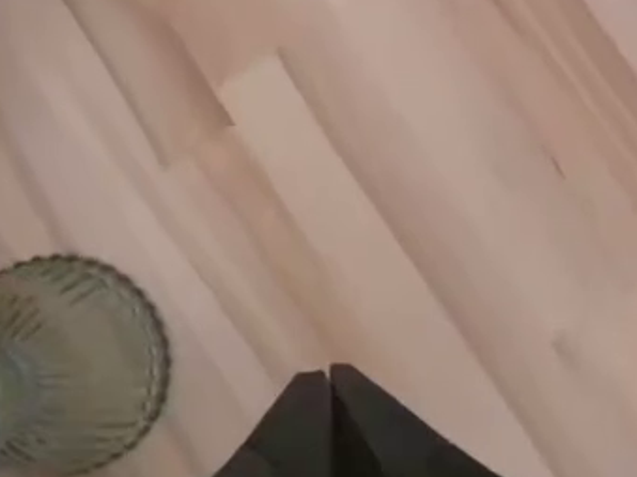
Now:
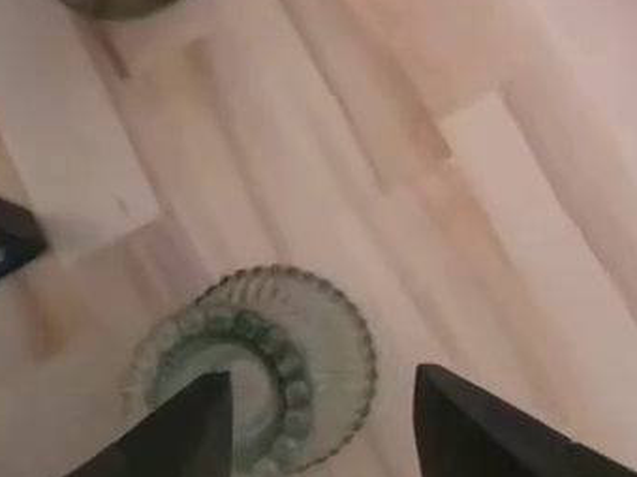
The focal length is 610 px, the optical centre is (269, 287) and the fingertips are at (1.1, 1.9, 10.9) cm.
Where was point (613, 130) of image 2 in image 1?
[392, 88]
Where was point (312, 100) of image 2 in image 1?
[82, 70]
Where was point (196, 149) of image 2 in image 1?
out of view
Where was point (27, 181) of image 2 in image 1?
out of view
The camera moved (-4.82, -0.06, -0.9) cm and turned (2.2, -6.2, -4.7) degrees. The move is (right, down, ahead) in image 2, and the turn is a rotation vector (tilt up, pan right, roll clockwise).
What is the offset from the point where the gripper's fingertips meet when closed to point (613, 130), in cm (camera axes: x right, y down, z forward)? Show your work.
Same point in image 1: (392, 88)
Lens distortion: small
Corrected for the turn = (392, 88) rotated by (-2.2, 6.2, 4.7) degrees = (476, 122)
Disparity in x = 476 - 613 = -137 px
Pixels from centre = 476 - 269 = 207 px
Depth = (focal length × move right - pixels from centre × move ahead) / disparity = (610 × (-4.82) - 207 × (-0.9)) / (-137) = (-2940.2 - (-186.3)) / (-137) = -2753.9 / (-137) = 20.1 cm
Right of the camera ≈ 11.5 cm
Down from the camera ≈ -5.3 cm
From the fingertips = (right, down, depth) - fingertips = (11.5, -5.3, 20.1) - (1.1, 1.9, 10.9) = (10.4, -7.2, 9.2) cm
Between the fingers? no
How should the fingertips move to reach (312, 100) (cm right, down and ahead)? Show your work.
Same point in image 1: (82, 70)
Lens distortion: small
Corrected for the turn = (82, 70) rotated by (-2.2, 6.2, 4.7) degrees = (171, 90)
Disparity in x = 171 - 312 = -141 px
Pixels from centre = 171 - 269 = -98 px
Depth = (focal length × move right - pixels from centre × move ahead) / disparity = (610 × (-4.82) - (-98) × (-0.9)) / (-141) = (-2940.2 - 88.2) / (-141) = -3028.4 / (-141) = 21.5 cm
Right of the camera = (x - centre x) × depth / focal length = (312 - 269) × 21.5 / 610 = 1.5 cm
Down from the camera = (y - centre y) × depth / focal length = (100 - 287) × 21.5 / 610 = -6.6 cm
From the fingertips = (right, down, depth) - fingertips = (1.5, -6.6, 21.5) - (1.1, 1.9, 10.9) = (0.4, -8.5, 10.6) cm
Between the fingers? no
